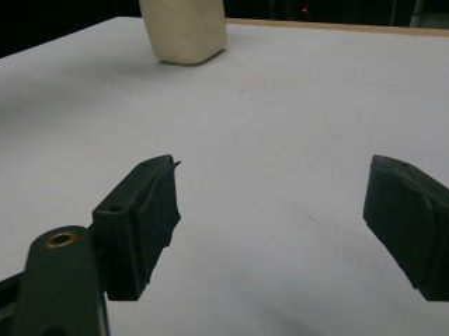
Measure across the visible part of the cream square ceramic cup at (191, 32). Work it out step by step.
True span ~ 9.6 cm
Opposite edges: (148, 32), (226, 32)
Apparent span = 226 - 148 = 78 px
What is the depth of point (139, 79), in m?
0.363
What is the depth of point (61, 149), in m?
0.261
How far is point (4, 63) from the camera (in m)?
0.476
